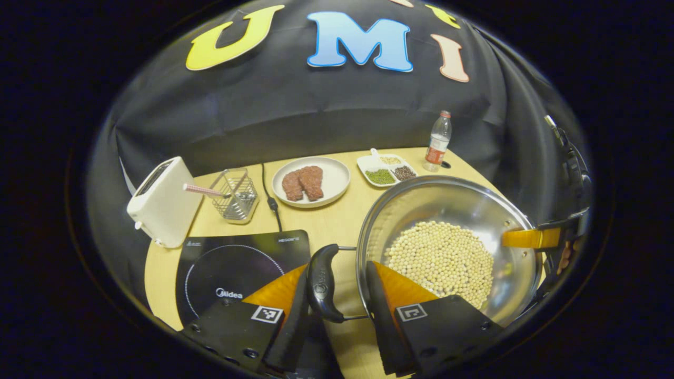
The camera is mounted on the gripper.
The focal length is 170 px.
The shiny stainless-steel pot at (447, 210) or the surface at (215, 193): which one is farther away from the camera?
The surface at (215, 193)
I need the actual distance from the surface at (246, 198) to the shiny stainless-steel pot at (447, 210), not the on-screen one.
41.3cm
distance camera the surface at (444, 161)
52.9cm
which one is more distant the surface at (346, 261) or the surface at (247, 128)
The surface at (247, 128)
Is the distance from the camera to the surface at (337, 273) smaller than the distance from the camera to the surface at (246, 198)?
Yep
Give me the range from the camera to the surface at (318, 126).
50.2cm
